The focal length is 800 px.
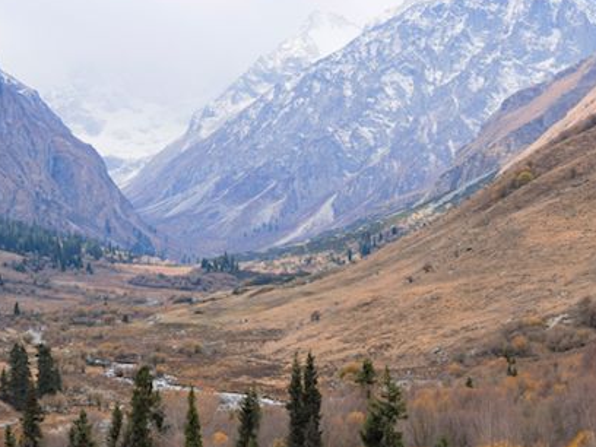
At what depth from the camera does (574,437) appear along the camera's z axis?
192 feet

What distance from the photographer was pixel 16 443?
227ft

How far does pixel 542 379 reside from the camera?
74952mm

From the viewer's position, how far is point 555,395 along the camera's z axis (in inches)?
2650

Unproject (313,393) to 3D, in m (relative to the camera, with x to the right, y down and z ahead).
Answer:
(1.21, 13.80, 63.51)

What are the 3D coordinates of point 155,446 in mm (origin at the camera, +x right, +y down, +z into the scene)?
(-13321, 20860, 72572)

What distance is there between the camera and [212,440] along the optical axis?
3019 inches

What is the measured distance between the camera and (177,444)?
2925 inches

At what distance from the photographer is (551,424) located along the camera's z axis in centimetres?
6129

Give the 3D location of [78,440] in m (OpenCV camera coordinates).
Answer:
(-18.32, 18.09, 64.47)

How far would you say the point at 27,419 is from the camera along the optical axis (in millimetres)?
63499

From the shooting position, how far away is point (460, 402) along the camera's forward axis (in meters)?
71.7
